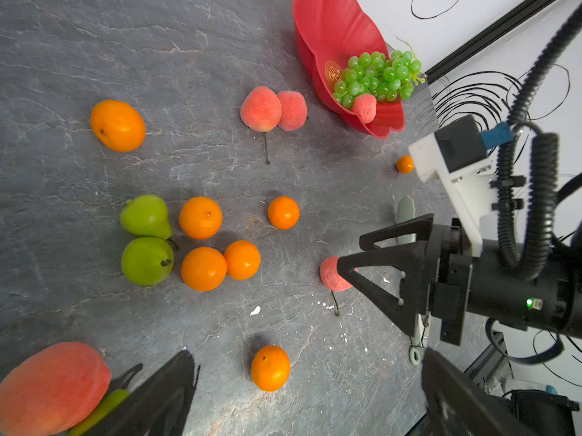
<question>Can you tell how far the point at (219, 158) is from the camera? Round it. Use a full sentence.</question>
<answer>From the lens, the point at (219, 158) is about 25 cm away.</answer>
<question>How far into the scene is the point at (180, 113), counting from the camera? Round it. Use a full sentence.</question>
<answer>In camera coordinates, the point at (180, 113) has a depth of 24 cm.</answer>
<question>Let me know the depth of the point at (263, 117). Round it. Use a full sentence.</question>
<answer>The z-distance from the camera to the point at (263, 117) is 26 cm.</answer>
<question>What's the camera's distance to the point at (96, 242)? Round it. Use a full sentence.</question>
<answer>The camera sees the point at (96, 242) at a depth of 18 cm.</answer>
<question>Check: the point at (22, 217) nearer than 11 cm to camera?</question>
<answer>no</answer>
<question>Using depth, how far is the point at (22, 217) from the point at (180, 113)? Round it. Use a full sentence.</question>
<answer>Taking depth into account, the point at (22, 217) and the point at (180, 113) are 13 cm apart.</answer>
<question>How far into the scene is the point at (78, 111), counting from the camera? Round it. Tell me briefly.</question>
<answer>The depth at the point at (78, 111) is 19 cm.</answer>
